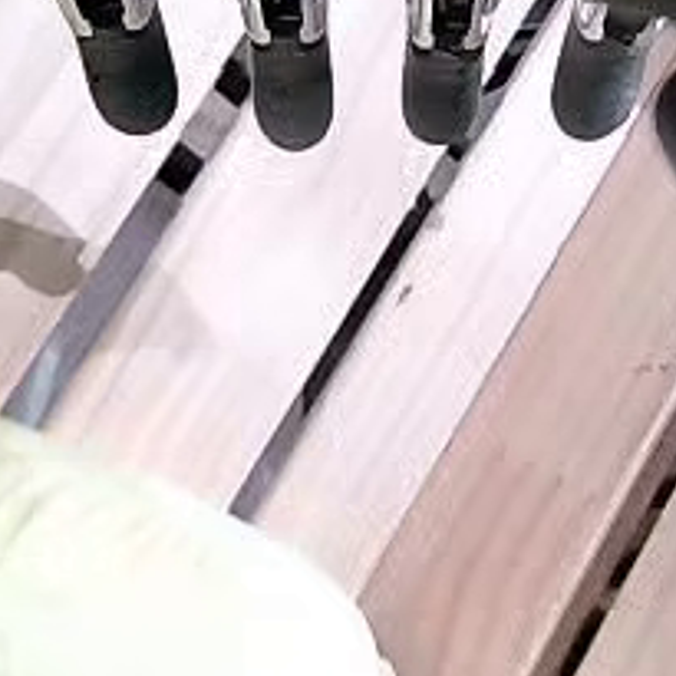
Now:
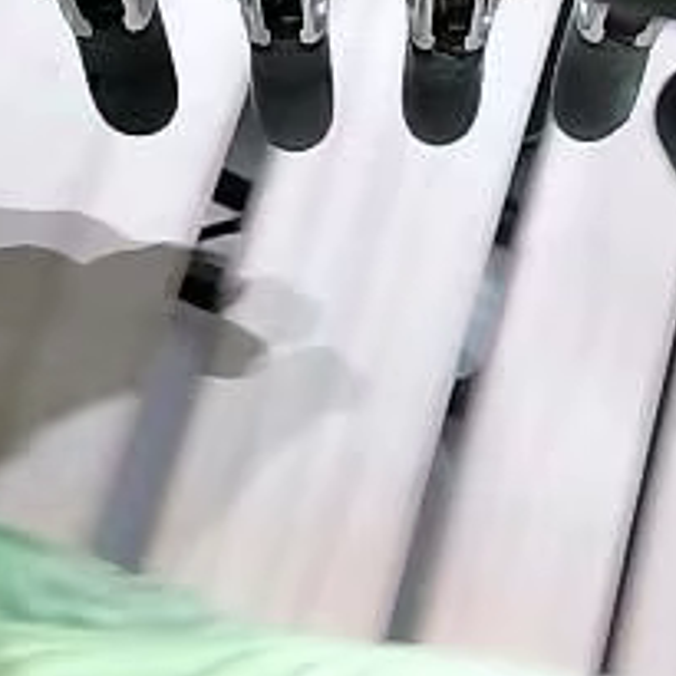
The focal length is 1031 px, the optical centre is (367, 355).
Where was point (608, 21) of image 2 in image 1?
on the gripper
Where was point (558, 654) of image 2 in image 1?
[204, 474]
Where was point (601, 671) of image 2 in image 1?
[246, 500]
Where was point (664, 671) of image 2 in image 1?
[311, 517]
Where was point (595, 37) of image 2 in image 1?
on the gripper
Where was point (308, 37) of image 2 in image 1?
on the gripper
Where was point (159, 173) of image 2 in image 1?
out of view
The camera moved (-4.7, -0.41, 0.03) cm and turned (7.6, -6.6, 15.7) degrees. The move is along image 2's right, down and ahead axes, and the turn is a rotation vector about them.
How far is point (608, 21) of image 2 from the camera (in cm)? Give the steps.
In image 1: it moves with the camera, so can't triangulate
Estimated depth ≈ 14.1 cm
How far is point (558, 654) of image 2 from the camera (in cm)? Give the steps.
In image 1: (204, 474)
Lens distortion: small
Corrected for the turn = (204, 474) rotated by (-7.6, 6.6, -15.7) degrees = (378, 637)
Parallax in x = 378 - 558 = -180 px
Pixels from centre = 378 - 367 = 11 px
Depth = (focal length · move right - pixels from centre · move ahead) / parallax = (1031 · (-4.7) - 11 · 0.03) / (-180) = (-4845.7 - 0.33) / (-180) = -4846.03 / (-180) = 26.9 cm
